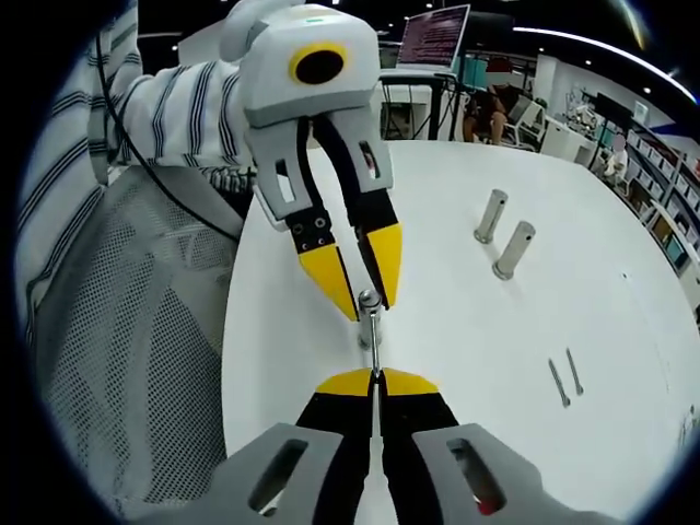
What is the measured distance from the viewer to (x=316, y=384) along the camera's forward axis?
15.5 cm

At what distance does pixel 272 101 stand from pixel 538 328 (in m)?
0.275

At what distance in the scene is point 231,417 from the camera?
0.131 metres

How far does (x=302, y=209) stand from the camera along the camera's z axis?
0.117m

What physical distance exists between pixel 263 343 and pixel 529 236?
10.08 inches

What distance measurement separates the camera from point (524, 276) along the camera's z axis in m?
0.218

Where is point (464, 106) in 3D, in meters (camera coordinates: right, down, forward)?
(0.907, -1.477, 1.605)

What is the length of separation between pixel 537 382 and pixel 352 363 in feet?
0.538

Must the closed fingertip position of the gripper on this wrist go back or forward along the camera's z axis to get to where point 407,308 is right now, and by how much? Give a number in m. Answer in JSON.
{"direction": "forward", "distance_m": 0.072}

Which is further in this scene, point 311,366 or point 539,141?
point 539,141

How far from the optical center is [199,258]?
0.693ft

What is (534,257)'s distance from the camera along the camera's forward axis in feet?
0.775

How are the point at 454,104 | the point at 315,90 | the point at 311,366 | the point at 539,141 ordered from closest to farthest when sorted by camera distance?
the point at 315,90 < the point at 311,366 < the point at 454,104 < the point at 539,141

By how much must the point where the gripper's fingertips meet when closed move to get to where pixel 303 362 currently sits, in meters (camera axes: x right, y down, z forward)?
(-0.053, 0.013, 0.041)

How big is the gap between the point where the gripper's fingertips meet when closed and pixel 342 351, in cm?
5.3

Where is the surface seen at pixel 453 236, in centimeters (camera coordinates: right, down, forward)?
(10.4, -3.6, 25.8)

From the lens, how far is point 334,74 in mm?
82

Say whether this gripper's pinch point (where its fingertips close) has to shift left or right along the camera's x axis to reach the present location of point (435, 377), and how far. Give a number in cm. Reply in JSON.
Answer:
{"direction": "right", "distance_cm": 5.0}

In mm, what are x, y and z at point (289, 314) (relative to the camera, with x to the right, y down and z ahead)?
(-68, 42, 195)

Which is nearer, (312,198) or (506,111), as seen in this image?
(312,198)

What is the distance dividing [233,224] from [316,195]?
209 mm

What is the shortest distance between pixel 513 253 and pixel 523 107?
8.036ft

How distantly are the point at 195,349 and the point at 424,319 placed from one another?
22.0cm

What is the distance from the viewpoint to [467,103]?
1.630 meters

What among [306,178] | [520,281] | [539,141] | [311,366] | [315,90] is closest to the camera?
[315,90]

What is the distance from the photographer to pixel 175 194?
0.603 ft
